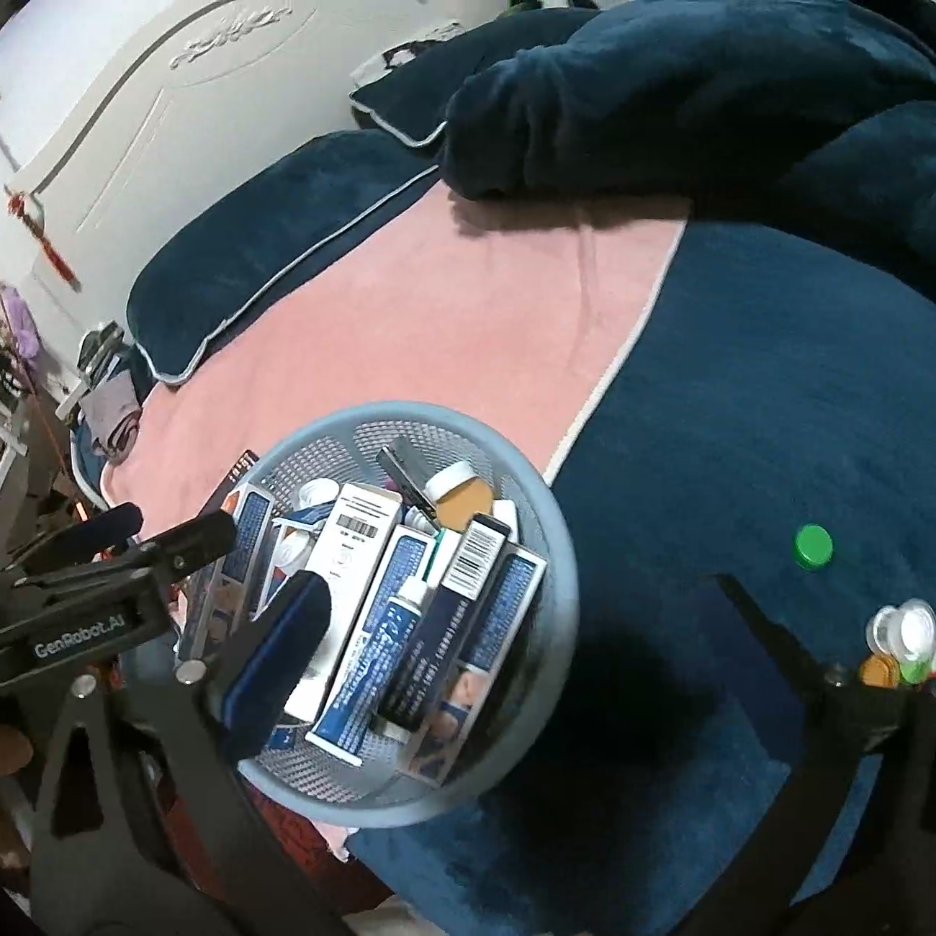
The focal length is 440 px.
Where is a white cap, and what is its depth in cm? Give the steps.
Pixel: (460, 472)
Edge pixels: (426, 494), (471, 465)
Span in pixels = √((471 - 426)² + (494 - 465)²) = 54 px
Actual span ≈ 3.1 cm
Distance = focal length · actual span / span in pixels = 440 · 3.1 / 54 = 25.3 cm
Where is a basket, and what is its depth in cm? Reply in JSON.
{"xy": [320, 775], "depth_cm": 16.6}
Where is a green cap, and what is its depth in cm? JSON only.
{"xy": [811, 541], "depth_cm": 22.4}
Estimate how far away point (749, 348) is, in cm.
31.7
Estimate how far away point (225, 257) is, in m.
0.499
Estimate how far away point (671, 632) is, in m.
0.230
